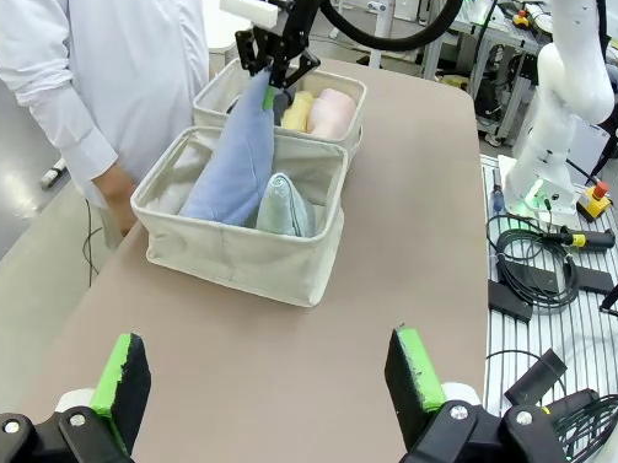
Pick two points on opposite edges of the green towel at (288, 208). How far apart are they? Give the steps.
Actual size ≈ 6.5 cm
Opposite edges: (284, 233), (293, 183)
Size in the image = sqrt((293 - 284)^2 + (233 - 183)^2) = 51 px
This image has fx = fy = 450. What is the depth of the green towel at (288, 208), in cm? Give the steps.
Depth = focal length * actual size / size in the image = 450 * 6.5 / 51 = 57.4 cm
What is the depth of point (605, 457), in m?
0.358
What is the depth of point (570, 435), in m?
0.579
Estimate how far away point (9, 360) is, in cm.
144.4
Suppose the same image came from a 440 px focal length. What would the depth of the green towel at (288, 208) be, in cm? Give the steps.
Depth = focal length * actual size / size in the image = 440 * 6.5 / 51 = 56.1 cm
